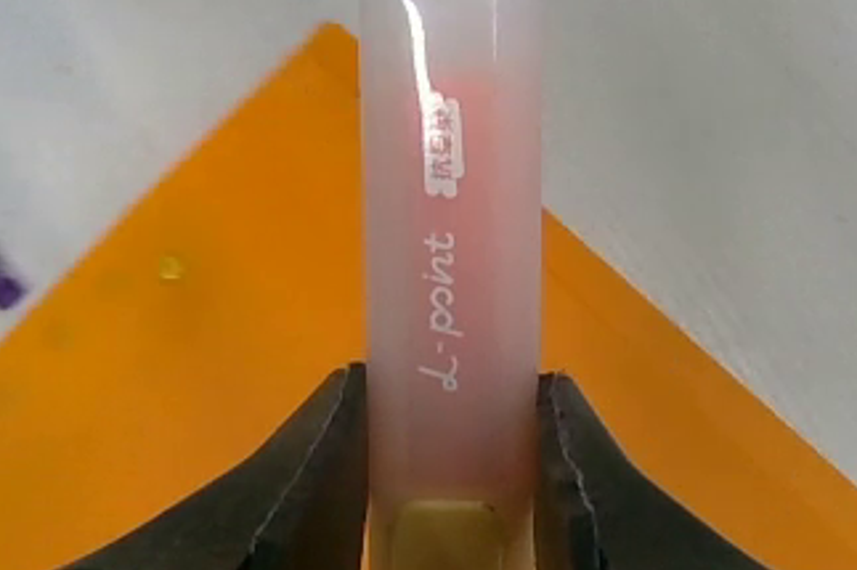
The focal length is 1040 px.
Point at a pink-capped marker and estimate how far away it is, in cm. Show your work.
Pixel: (449, 27)
Edge pixels: (370, 353), (537, 353)
Size in pixels = 537 − 370 = 167 px
True size ≈ 2.2 cm
Depth = focal length × true size / size in pixels = 1040 × 2.2 / 167 = 13.7 cm
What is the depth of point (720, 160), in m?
0.307
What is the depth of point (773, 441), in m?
0.294
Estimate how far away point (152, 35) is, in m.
0.324
